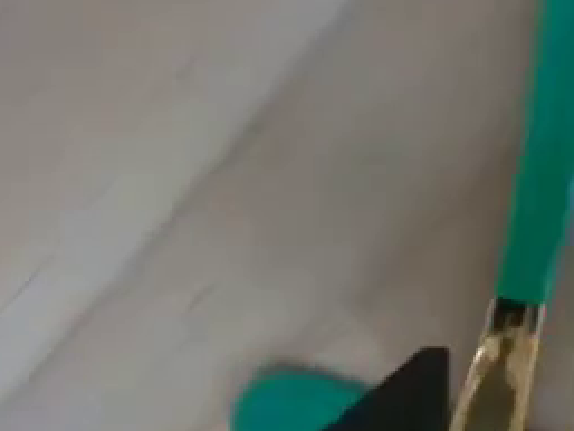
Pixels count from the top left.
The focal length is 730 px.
Operator: The spot at (204,362) and the spot at (112,385): distance (centimetres)?
Robot: 1.9 cm
Operator: distance camera the spot at (313,157)
In centimetres, please.
Robot: 12.1 cm
Operator: Distance of the spot at (204,362) from the lens (centimetres)?
Robot: 13.6 cm
